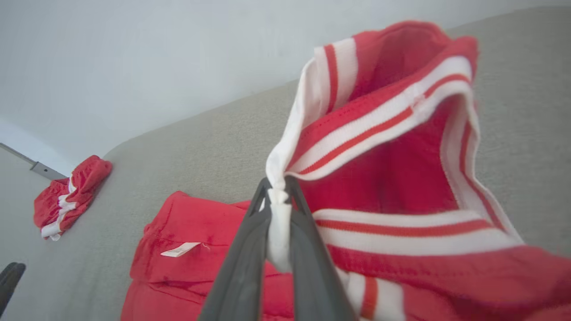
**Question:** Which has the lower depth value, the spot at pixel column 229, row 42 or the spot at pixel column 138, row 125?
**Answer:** The spot at pixel column 229, row 42

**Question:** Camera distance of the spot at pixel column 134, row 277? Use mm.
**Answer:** About 257 millimeters

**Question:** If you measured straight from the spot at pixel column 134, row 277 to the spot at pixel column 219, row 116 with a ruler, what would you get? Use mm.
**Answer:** About 301 millimeters

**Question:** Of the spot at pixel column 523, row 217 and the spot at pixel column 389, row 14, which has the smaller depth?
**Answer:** The spot at pixel column 523, row 217

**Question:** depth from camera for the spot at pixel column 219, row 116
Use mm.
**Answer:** About 429 millimeters

